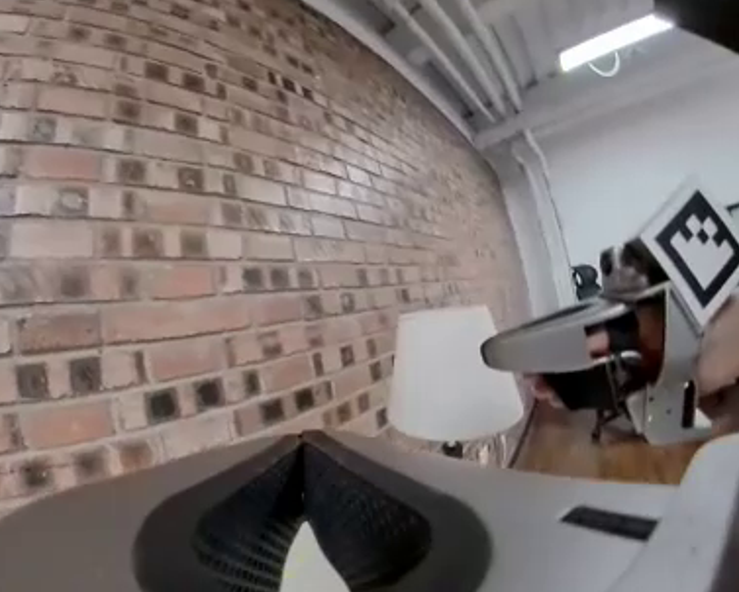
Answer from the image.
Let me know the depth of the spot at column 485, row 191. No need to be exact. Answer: 227 centimetres
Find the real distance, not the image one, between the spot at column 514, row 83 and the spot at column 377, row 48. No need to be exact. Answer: 189 centimetres
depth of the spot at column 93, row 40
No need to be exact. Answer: 26 centimetres
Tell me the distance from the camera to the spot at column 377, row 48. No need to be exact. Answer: 121 centimetres
